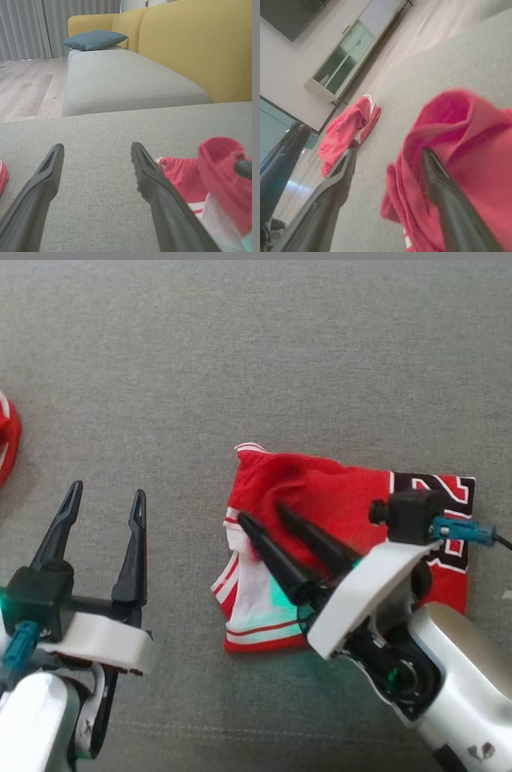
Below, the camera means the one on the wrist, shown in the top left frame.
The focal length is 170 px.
**Give me the depth of point (x=212, y=74). Answer in centimetres. Leave out the unit.**
73.8

**Find the depth of point (x=172, y=55). Answer in centimetres. Leave out the unit.**
101.4

**Camera-to-point (x=146, y=23) range in centimetres? Leave out the unit.**
136.0

**Looking at this photo, what's the depth of point (x=155, y=14) in centimetres? Leave out the unit.**
123.0

**Determine the additional camera distance of point (x=69, y=92) over point (x=111, y=205). Answer in centimetres. Leave out the unit.**
45.6

